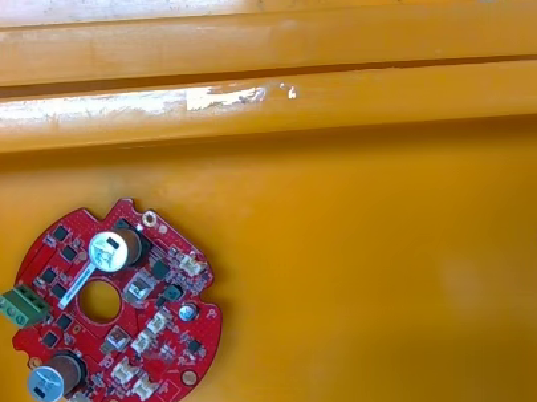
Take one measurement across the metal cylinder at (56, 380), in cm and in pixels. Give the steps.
Actual size ≈ 1.5 cm
Opposite edges: (46, 364), (66, 395)
Size in pixels = √((66 - 46)² + (395 - 364)²) = 37 px
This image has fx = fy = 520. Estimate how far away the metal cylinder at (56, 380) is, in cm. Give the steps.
Depth = focal length × actual size / size in pixels = 520 × 1.5 / 37 = 21.1 cm
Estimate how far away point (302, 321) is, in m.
0.23
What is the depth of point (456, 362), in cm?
24.3
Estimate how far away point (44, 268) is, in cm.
22.0
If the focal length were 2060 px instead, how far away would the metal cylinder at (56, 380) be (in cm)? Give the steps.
Depth = focal length × actual size / size in pixels = 2060 × 1.5 / 37 = 83.5 cm
